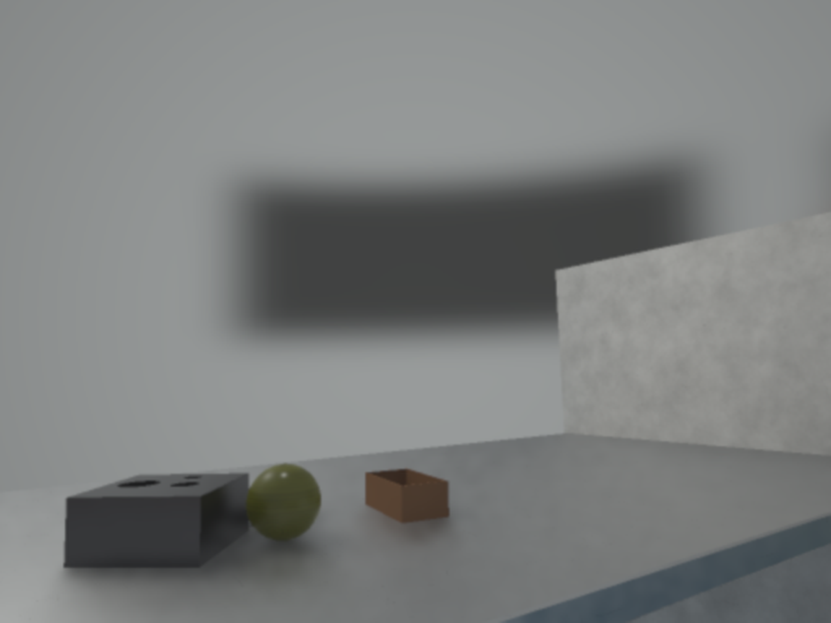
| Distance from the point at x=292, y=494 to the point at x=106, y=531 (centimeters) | 14.6 cm |
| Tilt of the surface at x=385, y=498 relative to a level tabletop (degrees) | 90° |
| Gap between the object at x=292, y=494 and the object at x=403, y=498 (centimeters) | 8.2 cm |
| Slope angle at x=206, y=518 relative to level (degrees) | 90° |
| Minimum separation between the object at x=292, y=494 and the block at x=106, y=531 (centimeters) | 1.1 cm |
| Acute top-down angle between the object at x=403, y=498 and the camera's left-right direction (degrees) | 65° |
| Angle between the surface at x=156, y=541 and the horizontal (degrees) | 90° |
